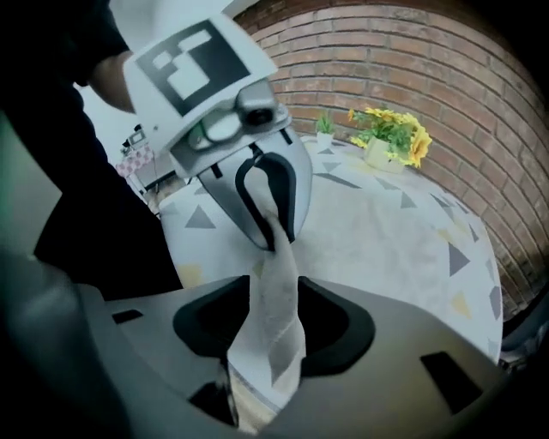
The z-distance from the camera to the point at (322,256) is 148 mm.
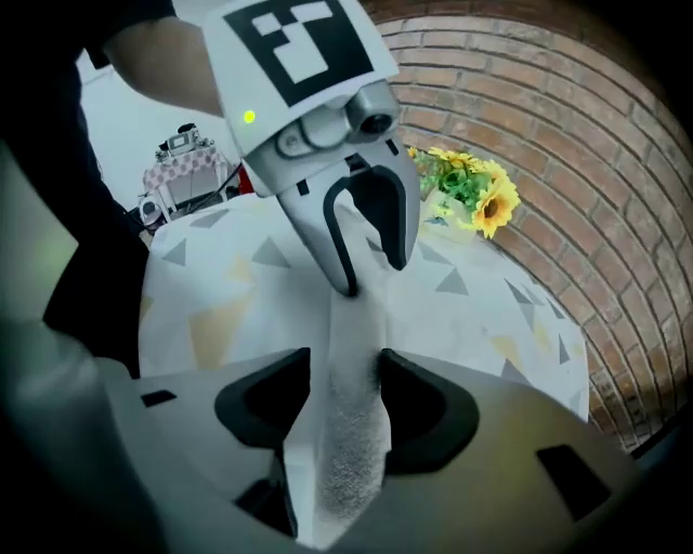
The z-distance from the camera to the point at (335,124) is 68 mm.
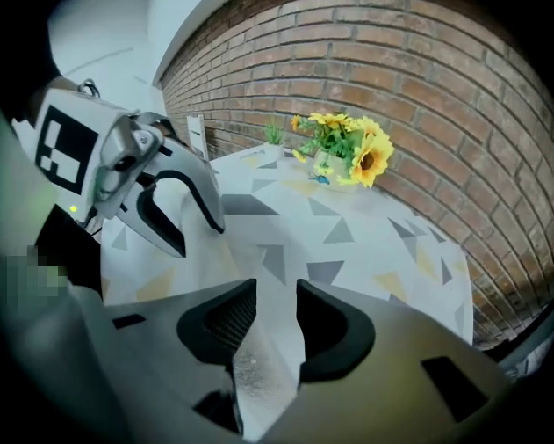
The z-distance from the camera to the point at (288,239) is 202 mm.
